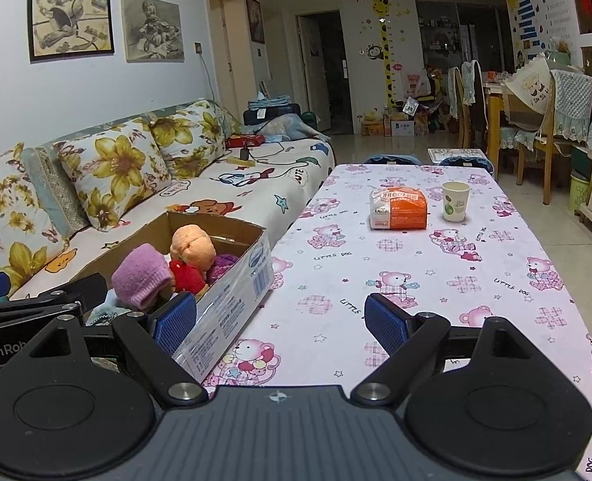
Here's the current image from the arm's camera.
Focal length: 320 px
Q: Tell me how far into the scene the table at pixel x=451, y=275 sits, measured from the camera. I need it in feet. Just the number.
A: 1.4
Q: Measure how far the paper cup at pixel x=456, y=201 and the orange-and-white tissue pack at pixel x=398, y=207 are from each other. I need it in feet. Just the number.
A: 0.4
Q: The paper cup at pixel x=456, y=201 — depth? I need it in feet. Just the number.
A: 1.8
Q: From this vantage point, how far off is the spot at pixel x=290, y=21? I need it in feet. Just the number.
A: 10.8
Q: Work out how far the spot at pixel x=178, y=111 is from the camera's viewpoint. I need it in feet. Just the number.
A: 4.7
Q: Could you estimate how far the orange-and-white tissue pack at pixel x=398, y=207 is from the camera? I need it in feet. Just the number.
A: 1.8
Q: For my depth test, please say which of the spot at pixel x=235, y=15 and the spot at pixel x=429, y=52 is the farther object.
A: spot at pixel x=429, y=52
